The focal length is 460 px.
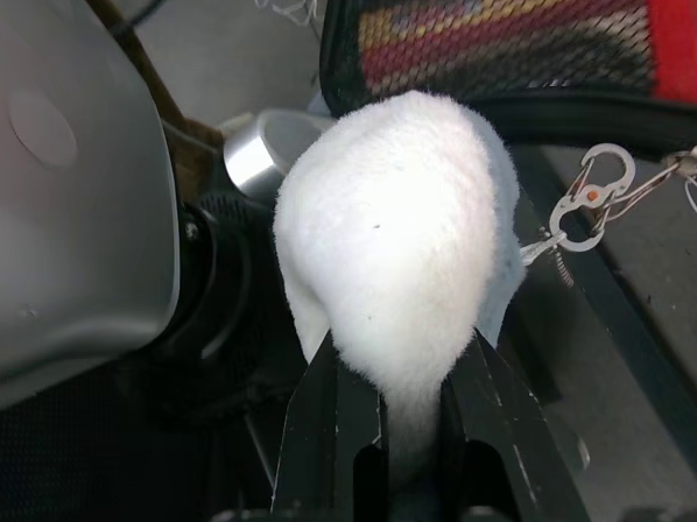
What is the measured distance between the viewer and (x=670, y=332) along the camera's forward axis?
2.367 ft

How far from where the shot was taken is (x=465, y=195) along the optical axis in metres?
0.069

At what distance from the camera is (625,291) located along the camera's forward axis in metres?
0.760

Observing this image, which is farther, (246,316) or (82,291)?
(246,316)

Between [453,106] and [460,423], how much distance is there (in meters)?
0.051

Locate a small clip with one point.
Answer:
(588, 197)

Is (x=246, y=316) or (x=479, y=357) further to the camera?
(x=246, y=316)

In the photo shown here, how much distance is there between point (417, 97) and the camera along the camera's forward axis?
0.257 ft

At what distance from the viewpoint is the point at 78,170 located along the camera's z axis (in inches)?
4.78

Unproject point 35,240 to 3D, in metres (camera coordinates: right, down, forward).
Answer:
(-0.077, -0.005, 0.110)

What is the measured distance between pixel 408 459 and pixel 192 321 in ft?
0.465

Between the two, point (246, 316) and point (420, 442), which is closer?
point (420, 442)

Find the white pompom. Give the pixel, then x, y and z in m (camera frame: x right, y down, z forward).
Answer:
(395, 279), at (0.006, 0.003, 0.063)

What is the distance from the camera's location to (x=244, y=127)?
1.005 ft

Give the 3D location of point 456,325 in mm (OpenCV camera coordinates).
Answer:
(16, 10, 68)

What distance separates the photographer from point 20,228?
0.107 meters

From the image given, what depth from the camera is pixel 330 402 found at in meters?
0.065

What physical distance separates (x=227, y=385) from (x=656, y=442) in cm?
75.4

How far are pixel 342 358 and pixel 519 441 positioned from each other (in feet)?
0.089
